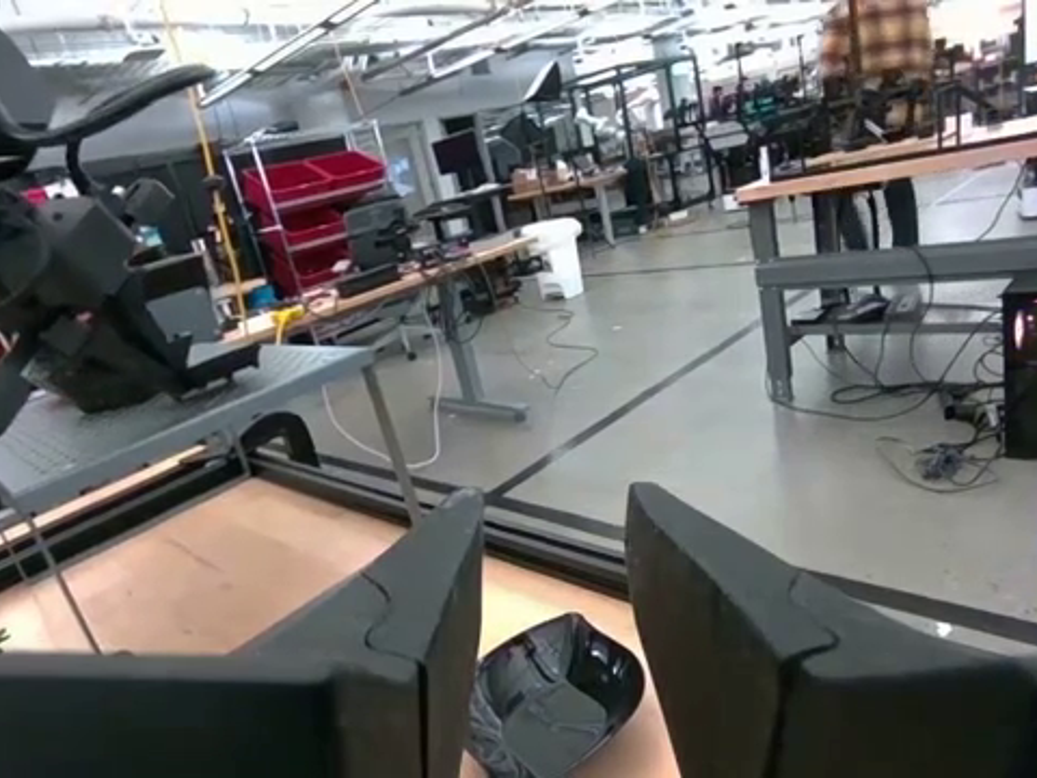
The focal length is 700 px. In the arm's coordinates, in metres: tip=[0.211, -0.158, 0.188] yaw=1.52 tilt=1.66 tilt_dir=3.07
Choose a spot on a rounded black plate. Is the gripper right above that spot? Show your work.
Rounded black plate: at (554, 688)
Where the gripper would land: below the picture
Error right in the picture ≈ -0.019 m
Error up in the picture ≈ 0.171 m
Picture right, in the arm's axes = (cos(yaw), sin(yaw)) = (cos(1.52), sin(1.52)) = (0.051, 0.999)
Picture up, in the arm's axes = (-sin(yaw), cos(yaw)) = (-0.999, 0.051)
Move = error right * picture right + error up * picture up = -0.019 * (0.051, 0.999) + 0.171 * (-0.999, 0.051) = (-0.172, -0.010) m
Target = tip + move = (0.211, -0.158) + (-0.172, -0.010) = (0.039, -0.168) m
Distance to move = sqrt((-0.172)^2 + (-0.010)^2) = 0.172 m
Lined up (within 0.02 m)? 0.172 >= 0.02, so no
